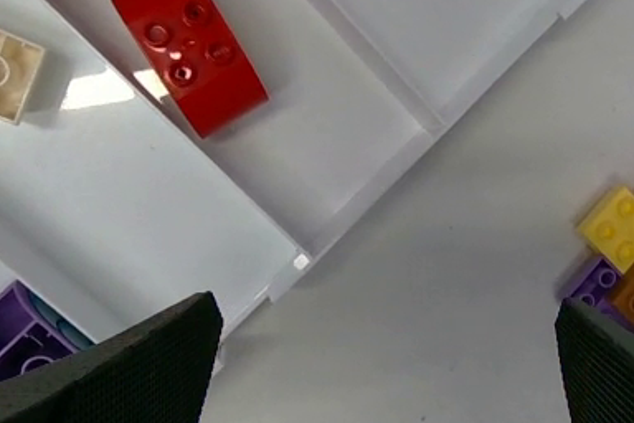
**To set a cup down right next to the purple lego at column 18, row 334, which side of the image should it go on, left or right?**
left

**If a hand at the photo's centre reaches for the purple lego at column 18, row 334, does it go right or left?**
left

**If a scanner read this picture from top to bottom, which of the red lego at column 179, row 28 or the purple lego at column 18, row 334 would get scanned last?**
the purple lego

**Rejecting the object shown lower in the frame, which of the red lego at column 179, row 28 or the purple lego at column 18, row 334 would be chosen?**
the red lego

